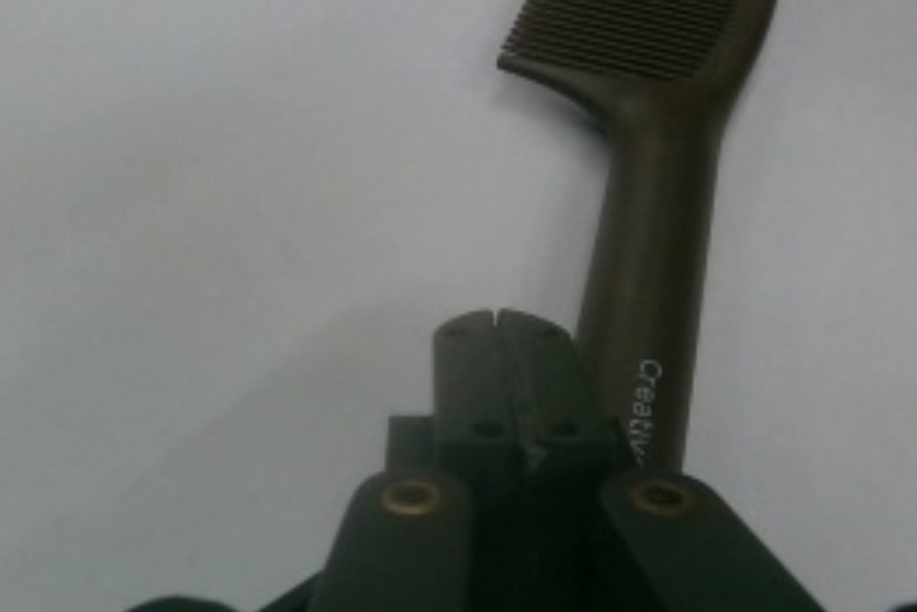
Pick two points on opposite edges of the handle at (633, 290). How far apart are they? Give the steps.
True span ≈ 1.8 cm
Edge pixels: (590, 286), (698, 298)
Span in pixels = √((698 - 590)² + (298 - 286)²) = 109 px
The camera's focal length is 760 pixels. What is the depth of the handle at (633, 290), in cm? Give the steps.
Distance = focal length · true span / span in pixels = 760 · 1.8 / 109 = 12.6 cm
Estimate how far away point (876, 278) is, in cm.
14.4
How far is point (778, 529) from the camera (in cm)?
12.2
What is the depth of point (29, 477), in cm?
11.6
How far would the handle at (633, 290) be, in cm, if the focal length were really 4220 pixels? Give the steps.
Distance = focal length · true span / span in pixels = 4220 · 1.8 / 109 = 69.7 cm
